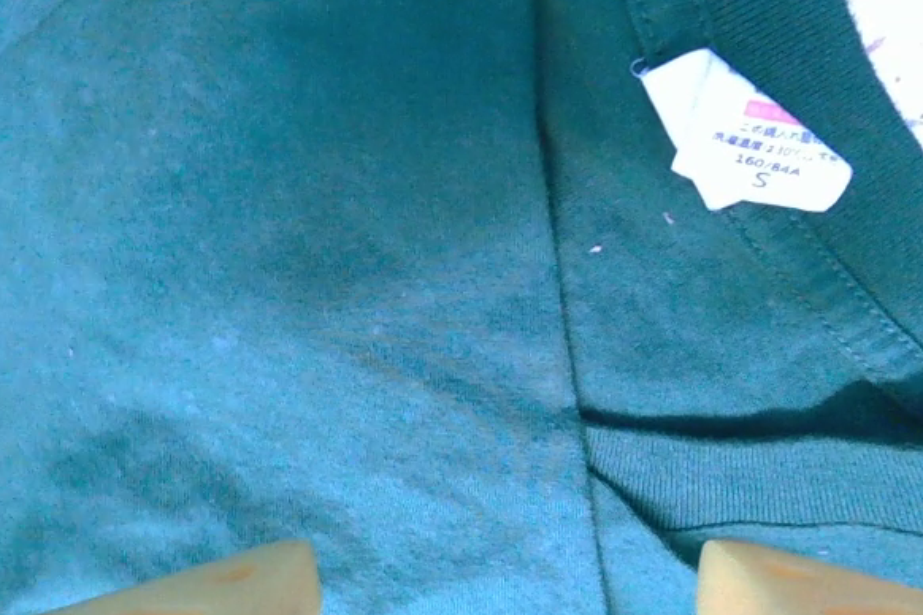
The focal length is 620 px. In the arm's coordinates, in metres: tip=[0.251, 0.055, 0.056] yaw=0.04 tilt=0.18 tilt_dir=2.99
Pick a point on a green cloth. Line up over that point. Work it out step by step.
Green cloth: pixel (306, 192)
Going straight down, the gripper lands at: (541, 419)
Gap right in the image ≈ -0.047 m
Gap up in the image ≈ 0.047 m
Image right, in the arm's axes = (cos(yaw), sin(yaw)) = (cos(0.04), sin(0.04)) = (0.999, 0.040)
Image up, in the arm's axes = (-sin(yaw), cos(yaw)) = (-0.040, 0.999)
Move = gap right × image right + gap up × image up = -0.047 × (0.999, 0.040) + 0.047 × (-0.040, 0.999) = (-0.049, 0.045) m
Goal = tip + move = (0.251, 0.055) + (-0.049, 0.045) = (0.202, 0.100) m
Length of the move = √((-0.049)² + 0.045²) = 0.067 m
Lined up before moving (within 0.02 m)? 0.067 ≥ 0.02, so no
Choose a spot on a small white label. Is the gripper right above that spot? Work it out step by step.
Small white label: pixel (742, 151)
Going straight down, the gripper lands at: (541, 419)
Gap right in the image ≈ 0.031 m
Gap up in the image ≈ 0.057 m
Image right, in the arm's axes = (cos(yaw), sin(yaw)) = (cos(0.04), sin(0.04)) = (0.999, 0.040)
Image up, in the arm's axes = (-sin(yaw), cos(yaw)) = (-0.040, 0.999)
Move = gap right × image right + gap up × image up = 0.031 × (0.999, 0.040) + 0.057 × (-0.040, 0.999) = (0.029, 0.058) m
Goal = tip + move = (0.251, 0.055) + (0.029, 0.058) = (0.280, 0.113) m
Length of the move = √(0.029² + 0.058²) = 0.065 m
Lined up (within 0.02 m)? 0.065 ≥ 0.02, so no
